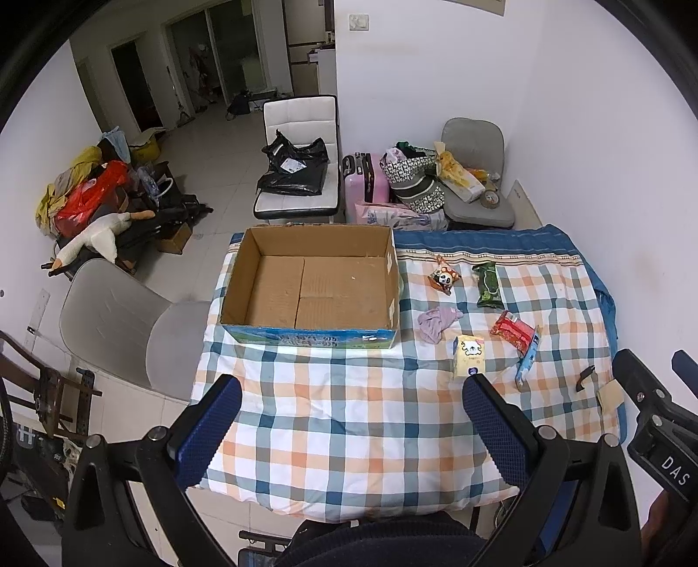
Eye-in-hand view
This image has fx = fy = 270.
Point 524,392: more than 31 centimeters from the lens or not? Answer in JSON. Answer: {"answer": true}
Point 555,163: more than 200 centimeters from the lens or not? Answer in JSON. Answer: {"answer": false}
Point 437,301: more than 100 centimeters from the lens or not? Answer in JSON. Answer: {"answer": false}
